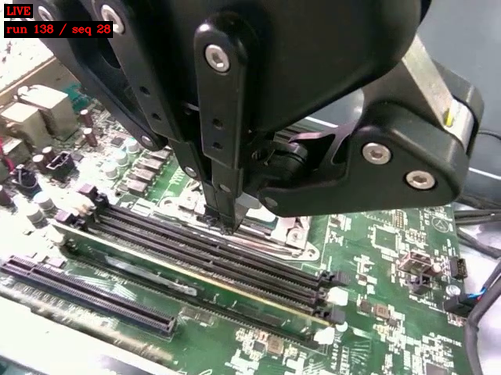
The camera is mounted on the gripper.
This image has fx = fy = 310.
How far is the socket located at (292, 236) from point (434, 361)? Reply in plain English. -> In the real scene, the socket located at (292, 236) and point (434, 361) are separated by 3.8 inches, point to point.
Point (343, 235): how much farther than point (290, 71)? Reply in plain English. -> The additional distance from the camera to point (343, 235), beyond point (290, 71), is 5.3 inches.
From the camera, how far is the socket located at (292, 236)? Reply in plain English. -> Relative to the camera, the socket located at (292, 236) sits at a depth of 7.4 inches.
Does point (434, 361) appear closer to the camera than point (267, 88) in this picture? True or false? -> false
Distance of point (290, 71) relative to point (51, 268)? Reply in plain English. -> The 3D distance between point (51, 268) and point (290, 71) comes to 6.4 inches.
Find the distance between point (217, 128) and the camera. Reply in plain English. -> Point (217, 128) has a depth from the camera of 3.3 inches.
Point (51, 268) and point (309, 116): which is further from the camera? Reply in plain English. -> For point (51, 268) versus point (309, 116), the deeper object is point (309, 116).
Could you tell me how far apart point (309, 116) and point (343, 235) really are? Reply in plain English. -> The direct distance between point (309, 116) and point (343, 235) works out to 4.3 inches.
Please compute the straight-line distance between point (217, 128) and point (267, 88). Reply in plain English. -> A straight line from point (217, 128) to point (267, 88) would be 0.7 inches long.
